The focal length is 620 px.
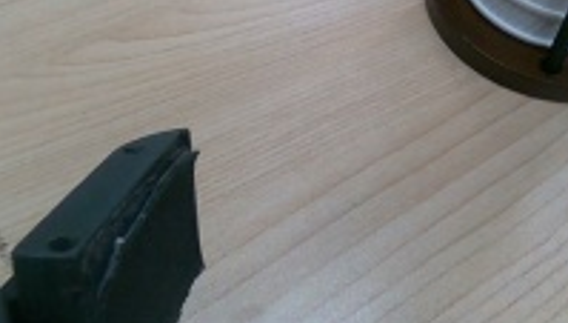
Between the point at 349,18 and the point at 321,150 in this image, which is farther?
the point at 349,18

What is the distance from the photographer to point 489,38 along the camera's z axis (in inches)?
9.24

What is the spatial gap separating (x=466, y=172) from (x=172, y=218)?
148 millimetres

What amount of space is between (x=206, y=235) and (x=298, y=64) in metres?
0.08

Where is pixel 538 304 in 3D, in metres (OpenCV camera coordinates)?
(0.080, 0.045, 0.190)

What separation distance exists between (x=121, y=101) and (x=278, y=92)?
0.186ft

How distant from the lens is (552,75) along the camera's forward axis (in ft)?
0.74

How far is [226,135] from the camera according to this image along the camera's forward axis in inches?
8.79

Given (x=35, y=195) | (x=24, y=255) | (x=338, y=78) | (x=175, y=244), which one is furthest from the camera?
(x=338, y=78)

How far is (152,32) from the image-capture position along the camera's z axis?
0.25 m

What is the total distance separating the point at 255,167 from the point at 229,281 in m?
0.04

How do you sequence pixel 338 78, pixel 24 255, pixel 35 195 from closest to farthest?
1. pixel 24 255
2. pixel 35 195
3. pixel 338 78

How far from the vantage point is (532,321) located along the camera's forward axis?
187 millimetres

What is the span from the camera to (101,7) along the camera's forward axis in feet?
0.84

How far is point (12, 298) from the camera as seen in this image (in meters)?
0.07

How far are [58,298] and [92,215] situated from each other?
0.01 metres

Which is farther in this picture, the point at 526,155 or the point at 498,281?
the point at 526,155

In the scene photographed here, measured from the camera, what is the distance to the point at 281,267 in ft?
0.65

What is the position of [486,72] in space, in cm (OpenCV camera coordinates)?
(8.0, -3.5, 23.6)

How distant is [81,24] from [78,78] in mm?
28

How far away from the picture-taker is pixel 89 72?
0.24m

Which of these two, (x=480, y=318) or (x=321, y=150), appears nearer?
(x=480, y=318)

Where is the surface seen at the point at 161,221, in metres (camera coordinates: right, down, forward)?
(-0.016, 0.008, 0.087)
